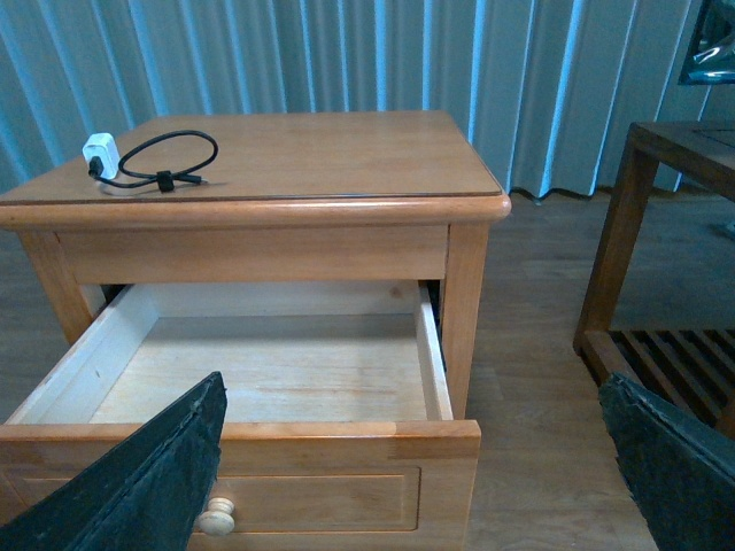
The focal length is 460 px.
[INFO] depth to the drawer at (x=431, y=357): 41 centimeters
[INFO] 3D distance between the drawer at (x=431, y=357) and the point at (x=207, y=465): 33 centimeters
[INFO] foreground pick, the point at (x=717, y=395) vs the point at (x=31, y=77): the point at (x=717, y=395)
[INFO] distant one of the point at (x=705, y=405), the point at (x=603, y=105): the point at (x=603, y=105)
[INFO] closest between the point at (x=705, y=230) and the point at (x=207, y=465): the point at (x=207, y=465)
